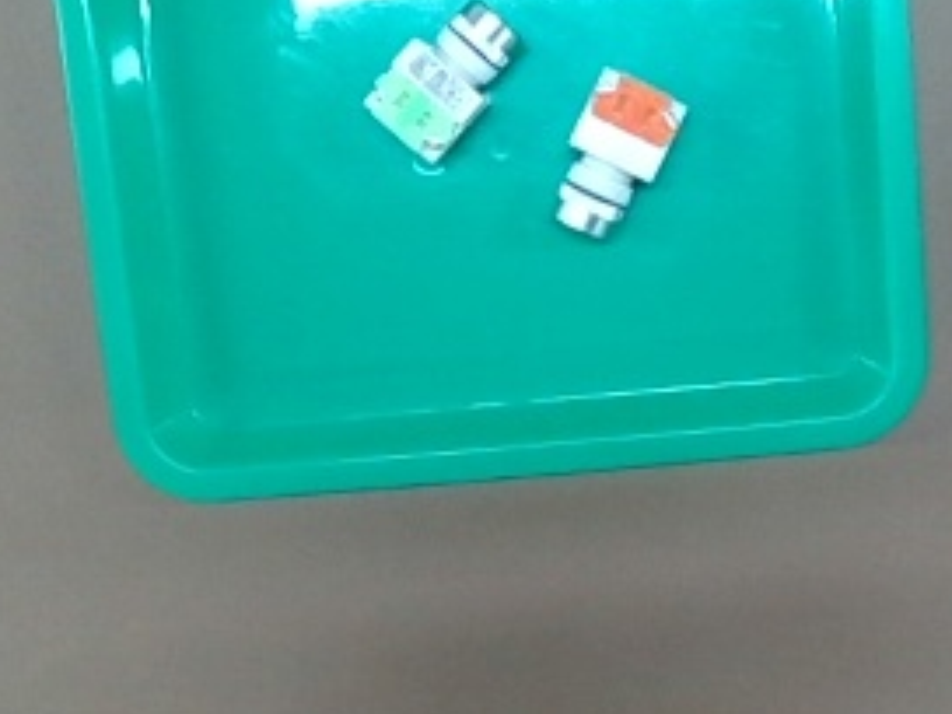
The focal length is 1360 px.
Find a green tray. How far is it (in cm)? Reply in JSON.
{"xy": [337, 313], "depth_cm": 57.3}
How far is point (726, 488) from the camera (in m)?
0.583
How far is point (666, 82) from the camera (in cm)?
56.1
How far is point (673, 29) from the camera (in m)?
0.558
